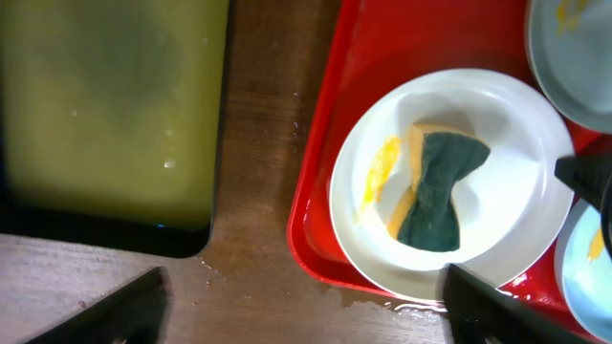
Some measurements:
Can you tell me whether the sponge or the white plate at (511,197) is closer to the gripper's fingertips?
sponge
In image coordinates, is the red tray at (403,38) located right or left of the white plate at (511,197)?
left
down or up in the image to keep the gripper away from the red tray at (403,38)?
down
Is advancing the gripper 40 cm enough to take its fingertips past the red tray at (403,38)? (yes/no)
yes
